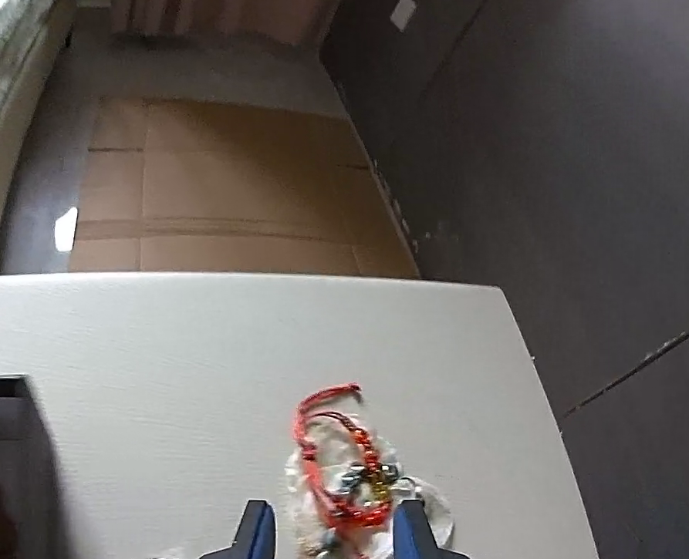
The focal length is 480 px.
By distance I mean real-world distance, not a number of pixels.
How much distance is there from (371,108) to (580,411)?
0.927 metres

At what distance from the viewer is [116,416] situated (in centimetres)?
18.5

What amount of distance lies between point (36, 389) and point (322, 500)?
0.455 ft

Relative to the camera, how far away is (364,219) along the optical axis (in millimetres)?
1058

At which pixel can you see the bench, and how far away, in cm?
(173, 349), 21.7 cm

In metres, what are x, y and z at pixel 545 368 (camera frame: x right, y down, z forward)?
(0.315, 0.127, 0.690)

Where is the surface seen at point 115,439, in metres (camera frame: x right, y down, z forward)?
(-0.099, 0.065, 0.179)

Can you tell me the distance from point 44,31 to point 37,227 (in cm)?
40.9

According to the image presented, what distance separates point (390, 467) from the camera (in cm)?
21.4

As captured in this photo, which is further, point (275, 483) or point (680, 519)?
point (680, 519)

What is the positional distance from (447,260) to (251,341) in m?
0.741

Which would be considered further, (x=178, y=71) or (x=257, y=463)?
(x=178, y=71)

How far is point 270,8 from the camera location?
1.322 meters

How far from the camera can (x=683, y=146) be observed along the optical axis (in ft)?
1.626

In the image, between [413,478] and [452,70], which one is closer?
[413,478]

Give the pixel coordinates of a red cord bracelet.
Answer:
[328, 426]

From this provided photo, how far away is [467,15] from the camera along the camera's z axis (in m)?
0.886

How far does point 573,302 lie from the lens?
2.150 ft

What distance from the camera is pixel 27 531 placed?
0.333 feet
